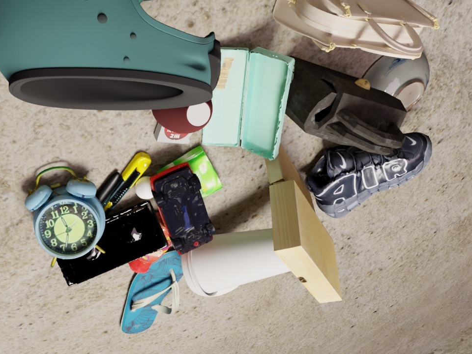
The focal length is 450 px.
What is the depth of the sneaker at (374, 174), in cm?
88.5
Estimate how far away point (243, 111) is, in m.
0.695
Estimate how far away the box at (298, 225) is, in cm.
83.0
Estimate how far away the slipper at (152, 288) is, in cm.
101.1
